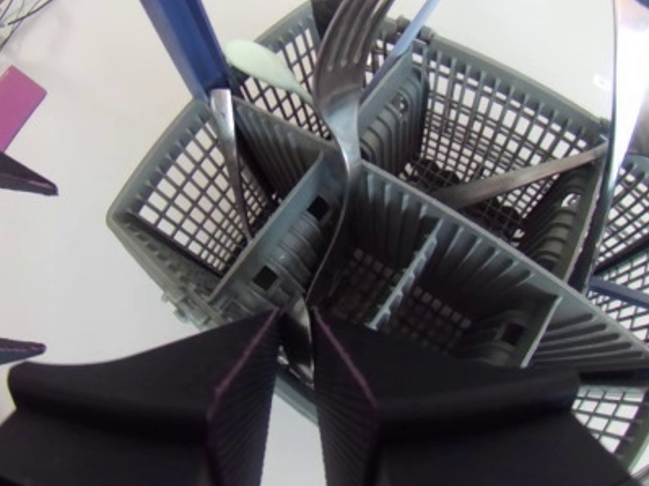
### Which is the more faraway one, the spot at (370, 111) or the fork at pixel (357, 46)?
spot at (370, 111)

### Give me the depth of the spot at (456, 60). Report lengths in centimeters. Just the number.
14.0

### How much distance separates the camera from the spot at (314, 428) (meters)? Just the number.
0.205

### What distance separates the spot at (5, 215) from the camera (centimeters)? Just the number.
30.6

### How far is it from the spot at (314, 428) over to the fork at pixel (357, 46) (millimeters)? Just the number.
202

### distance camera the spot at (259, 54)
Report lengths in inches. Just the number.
5.5

